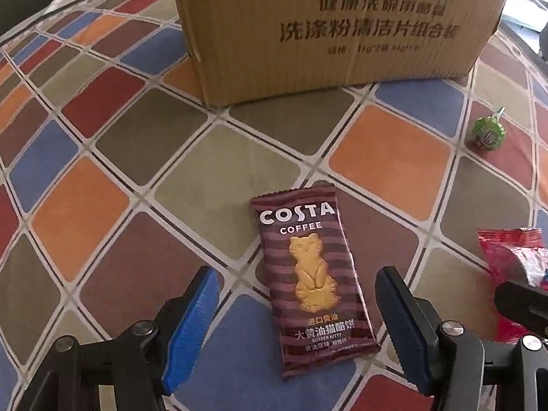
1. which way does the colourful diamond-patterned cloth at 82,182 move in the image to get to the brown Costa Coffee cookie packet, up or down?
Down.
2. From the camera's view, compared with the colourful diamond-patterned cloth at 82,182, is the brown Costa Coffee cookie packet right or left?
Right.
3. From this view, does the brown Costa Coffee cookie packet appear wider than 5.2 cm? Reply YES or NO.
NO.
